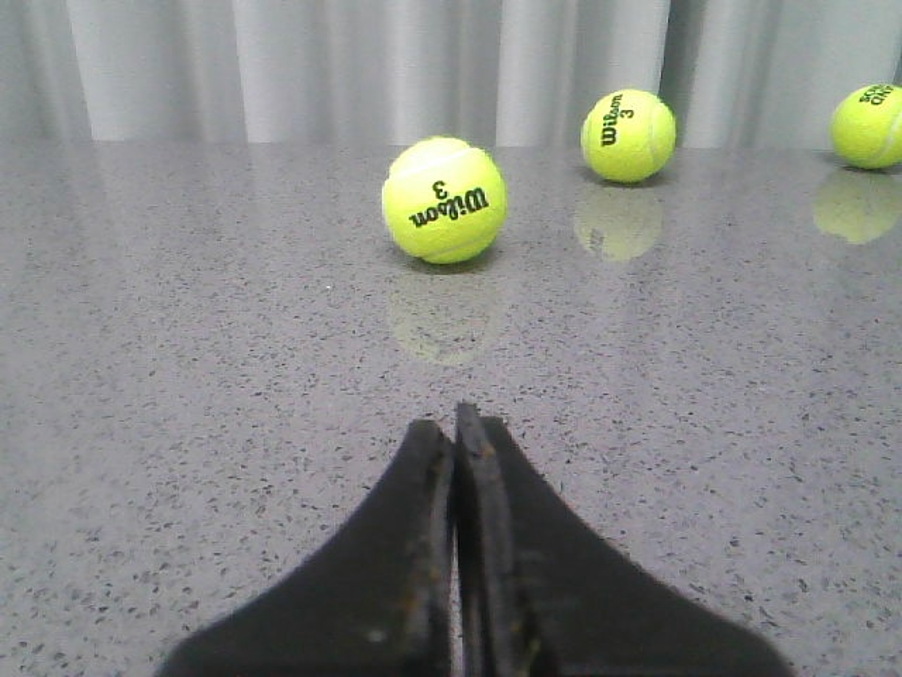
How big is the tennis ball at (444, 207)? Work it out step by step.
Actual size ≈ 6.7 cm
Edges: (444, 137), (444, 263)
Apparent size = 263 − 137 = 126 px
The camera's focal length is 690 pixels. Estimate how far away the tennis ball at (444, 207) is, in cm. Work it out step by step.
Distance = focal length × actual size ÷ apparent size = 690 × 6.7 ÷ 126 = 36.7 cm
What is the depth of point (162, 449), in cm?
23.9
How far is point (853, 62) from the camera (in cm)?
62.1
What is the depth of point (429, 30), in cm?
60.5
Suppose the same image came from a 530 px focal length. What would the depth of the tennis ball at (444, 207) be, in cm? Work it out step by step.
Distance = focal length × actual size ÷ apparent size = 530 × 6.7 ÷ 126 = 28.2 cm
